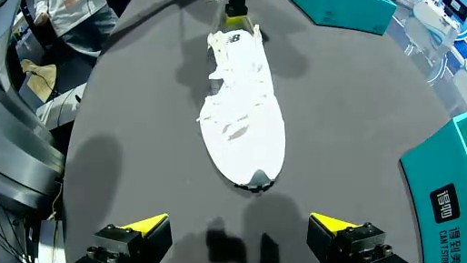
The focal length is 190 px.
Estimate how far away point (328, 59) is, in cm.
35.9
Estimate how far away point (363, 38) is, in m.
0.42
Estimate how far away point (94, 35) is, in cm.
79.9
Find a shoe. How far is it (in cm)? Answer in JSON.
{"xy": [241, 112], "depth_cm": 22.4}
